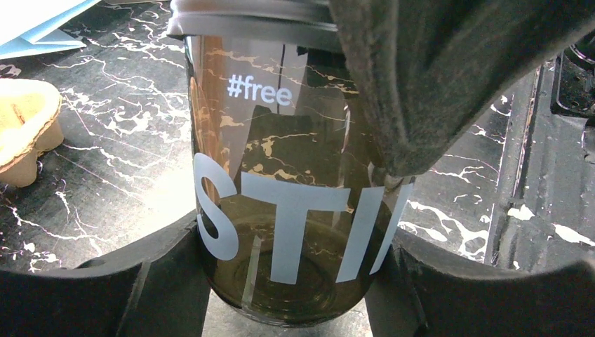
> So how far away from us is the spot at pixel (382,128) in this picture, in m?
Somewhere near 0.055 meters.
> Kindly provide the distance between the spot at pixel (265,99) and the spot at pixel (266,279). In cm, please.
Approximately 5.0 centimeters.
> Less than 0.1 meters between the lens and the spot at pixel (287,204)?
Yes
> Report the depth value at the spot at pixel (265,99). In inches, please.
About 2.6 inches from the camera.
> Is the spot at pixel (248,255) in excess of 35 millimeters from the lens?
Yes
